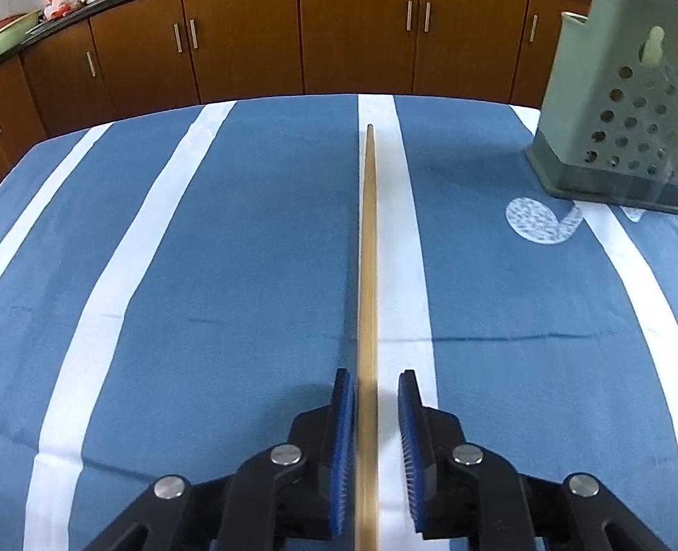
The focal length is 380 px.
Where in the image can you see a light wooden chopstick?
369,319
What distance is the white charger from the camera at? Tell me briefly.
There isn't a white charger in this view.
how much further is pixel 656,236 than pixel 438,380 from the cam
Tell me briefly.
It's 46 mm deeper.
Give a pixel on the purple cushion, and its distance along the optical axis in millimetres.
I can't find the purple cushion in this picture.
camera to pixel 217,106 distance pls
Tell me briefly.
It's roughly 281 mm from the lens.
